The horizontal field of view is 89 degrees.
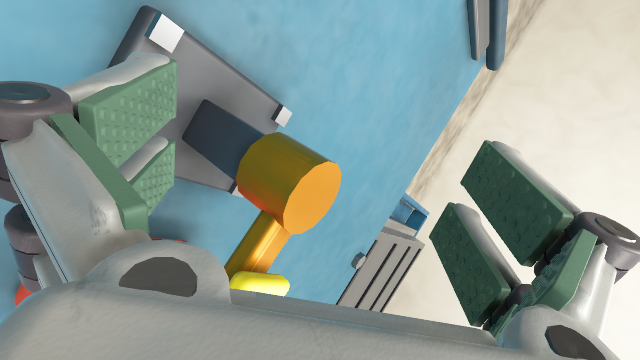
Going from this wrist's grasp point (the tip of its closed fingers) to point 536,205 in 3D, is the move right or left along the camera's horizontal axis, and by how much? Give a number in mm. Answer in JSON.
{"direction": "right", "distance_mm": 61}

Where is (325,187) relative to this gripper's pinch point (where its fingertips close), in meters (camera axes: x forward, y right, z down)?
(0.077, 0.002, 0.012)

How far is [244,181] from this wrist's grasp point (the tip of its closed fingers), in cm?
8.7

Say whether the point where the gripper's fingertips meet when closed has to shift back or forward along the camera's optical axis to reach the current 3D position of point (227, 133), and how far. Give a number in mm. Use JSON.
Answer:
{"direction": "forward", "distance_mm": 94}

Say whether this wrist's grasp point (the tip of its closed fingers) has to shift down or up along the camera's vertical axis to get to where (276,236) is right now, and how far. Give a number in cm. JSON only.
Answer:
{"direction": "down", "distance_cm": 4.1}

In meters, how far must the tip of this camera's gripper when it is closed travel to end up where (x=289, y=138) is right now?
0.09

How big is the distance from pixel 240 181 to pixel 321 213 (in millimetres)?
57

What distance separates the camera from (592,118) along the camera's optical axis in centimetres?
371.7

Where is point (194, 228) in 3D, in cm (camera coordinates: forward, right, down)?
(32.4, -12.4, 4.8)

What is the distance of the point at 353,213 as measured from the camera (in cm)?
61.5

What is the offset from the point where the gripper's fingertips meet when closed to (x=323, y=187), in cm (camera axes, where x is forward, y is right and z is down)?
(7.5, 0.1, 1.2)

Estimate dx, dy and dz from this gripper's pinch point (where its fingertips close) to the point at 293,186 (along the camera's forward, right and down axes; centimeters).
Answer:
(5.2, -1.6, 1.1)

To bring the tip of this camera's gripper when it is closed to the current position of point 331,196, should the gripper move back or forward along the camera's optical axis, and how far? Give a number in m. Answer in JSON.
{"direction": "forward", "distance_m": 0.089}

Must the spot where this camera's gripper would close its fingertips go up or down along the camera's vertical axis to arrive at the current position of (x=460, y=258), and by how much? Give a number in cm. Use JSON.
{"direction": "down", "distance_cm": 3.7}

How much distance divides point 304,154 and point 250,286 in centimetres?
8.0

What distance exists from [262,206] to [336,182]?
5.0 centimetres

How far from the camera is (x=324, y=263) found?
0.63 meters

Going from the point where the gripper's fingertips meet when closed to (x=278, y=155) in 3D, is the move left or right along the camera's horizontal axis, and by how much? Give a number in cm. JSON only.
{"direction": "left", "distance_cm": 2.6}

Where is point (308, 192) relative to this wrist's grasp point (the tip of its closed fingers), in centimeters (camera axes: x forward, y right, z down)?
(6.4, -0.8, 1.4)

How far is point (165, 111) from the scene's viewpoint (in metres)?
0.11
